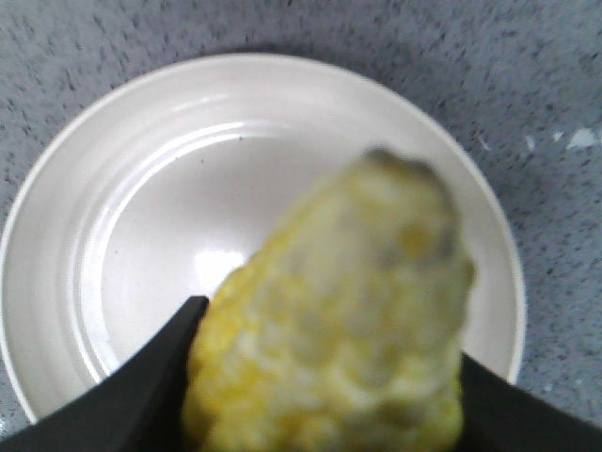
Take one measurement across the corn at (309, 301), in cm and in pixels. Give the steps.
Real size ≈ 4.8 cm
Edges: (213, 301), (466, 301)
Size in the image = 466 − 213 = 253 px
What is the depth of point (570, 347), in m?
0.215
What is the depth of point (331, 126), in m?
0.189
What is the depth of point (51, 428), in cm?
6.4
